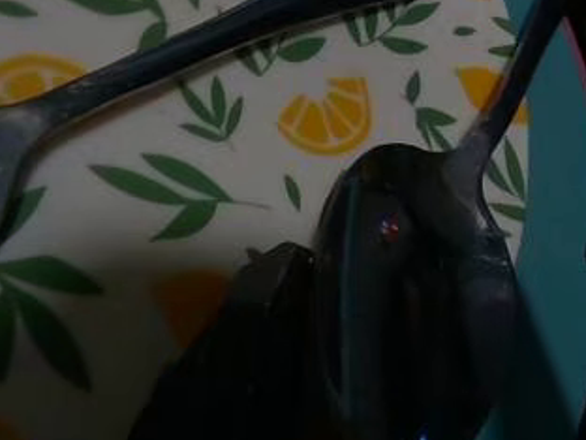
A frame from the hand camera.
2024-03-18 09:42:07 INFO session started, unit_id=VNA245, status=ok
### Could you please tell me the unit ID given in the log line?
VNA245

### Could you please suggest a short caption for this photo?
Cutlery on a citrus-patterned surface

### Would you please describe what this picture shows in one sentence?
Shiny cutlery, including a spoon, lies on a pale surface printed with green leaves and orange fruit slices, with a dark shape at the bottom and a teal area on the right.

### What's the length of the vector from the point at [173, 57] to the metal spoon at [410, 339]?
5.8 centimetres

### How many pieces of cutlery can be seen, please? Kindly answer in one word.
Two

